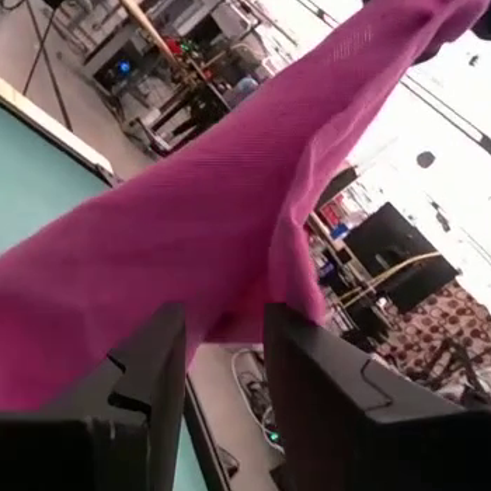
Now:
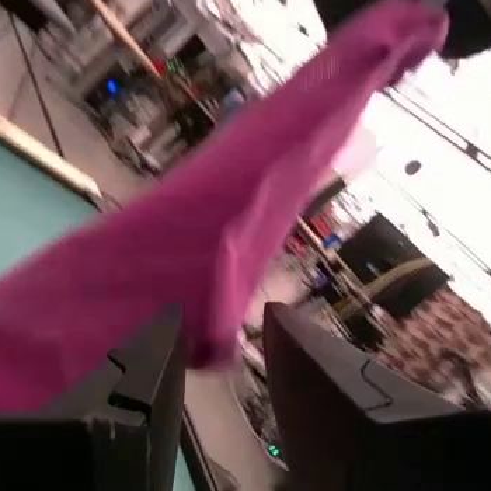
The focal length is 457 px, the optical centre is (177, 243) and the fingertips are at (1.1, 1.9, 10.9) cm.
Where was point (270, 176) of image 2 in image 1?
[309, 144]
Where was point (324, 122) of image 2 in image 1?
[364, 89]
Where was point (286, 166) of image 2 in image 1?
[330, 132]
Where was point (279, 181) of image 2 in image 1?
[318, 152]
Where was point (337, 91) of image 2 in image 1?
[375, 58]
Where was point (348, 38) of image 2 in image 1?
[386, 3]
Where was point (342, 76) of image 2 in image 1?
[379, 44]
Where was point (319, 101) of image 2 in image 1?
[356, 67]
